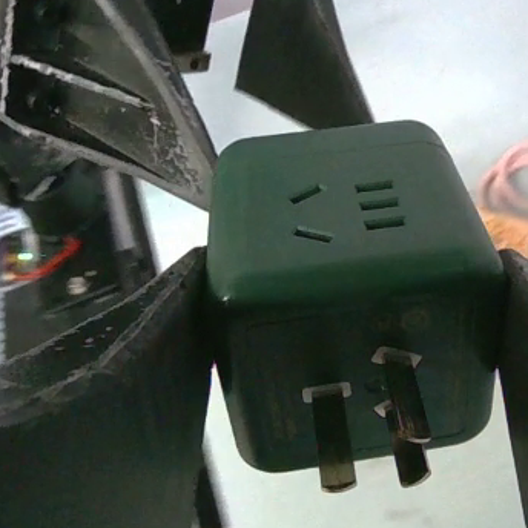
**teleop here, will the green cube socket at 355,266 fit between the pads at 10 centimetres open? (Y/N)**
Y

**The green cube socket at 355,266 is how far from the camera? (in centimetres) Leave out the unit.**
12.0

